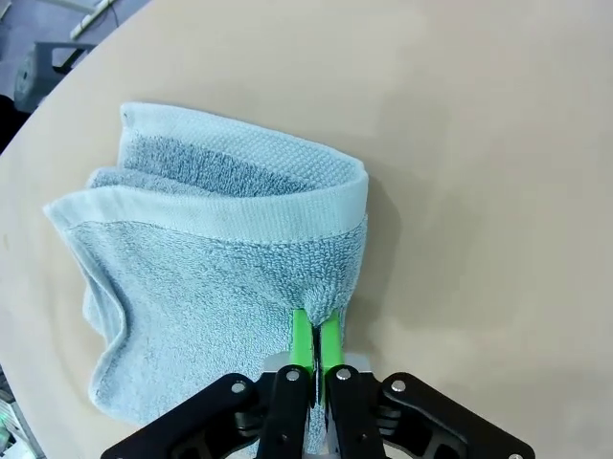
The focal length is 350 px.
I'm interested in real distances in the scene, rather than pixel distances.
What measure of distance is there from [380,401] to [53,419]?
51.8 cm

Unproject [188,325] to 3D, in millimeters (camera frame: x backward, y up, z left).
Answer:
(-173, -47, 64)

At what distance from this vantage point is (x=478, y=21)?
120 millimetres

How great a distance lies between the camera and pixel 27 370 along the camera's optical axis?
352 mm

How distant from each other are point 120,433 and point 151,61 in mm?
335

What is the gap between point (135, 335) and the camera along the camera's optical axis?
0.188m

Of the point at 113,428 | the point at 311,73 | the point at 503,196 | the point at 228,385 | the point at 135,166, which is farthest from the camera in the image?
the point at 113,428

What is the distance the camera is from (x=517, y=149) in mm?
125

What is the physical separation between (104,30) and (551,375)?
2.034 m

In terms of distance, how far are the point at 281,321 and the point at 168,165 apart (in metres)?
0.107

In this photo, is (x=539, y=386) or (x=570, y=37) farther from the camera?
(x=539, y=386)

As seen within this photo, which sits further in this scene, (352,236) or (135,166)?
(135,166)

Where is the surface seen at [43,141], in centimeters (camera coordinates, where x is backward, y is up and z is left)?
(-24.1, 8.8, 24.2)

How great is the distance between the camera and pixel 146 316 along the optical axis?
0.182 metres

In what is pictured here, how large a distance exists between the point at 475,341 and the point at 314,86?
14.2cm

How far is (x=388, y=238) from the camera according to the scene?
15.2cm

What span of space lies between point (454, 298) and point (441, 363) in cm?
3.4

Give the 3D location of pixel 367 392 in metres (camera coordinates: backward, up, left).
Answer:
(-0.095, -0.046, -0.017)

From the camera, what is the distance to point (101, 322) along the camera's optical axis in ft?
0.650

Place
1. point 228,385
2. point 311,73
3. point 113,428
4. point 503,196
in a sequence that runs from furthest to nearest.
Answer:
point 113,428, point 311,73, point 503,196, point 228,385

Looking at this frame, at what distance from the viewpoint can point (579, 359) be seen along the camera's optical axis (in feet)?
0.411

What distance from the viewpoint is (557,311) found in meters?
0.128
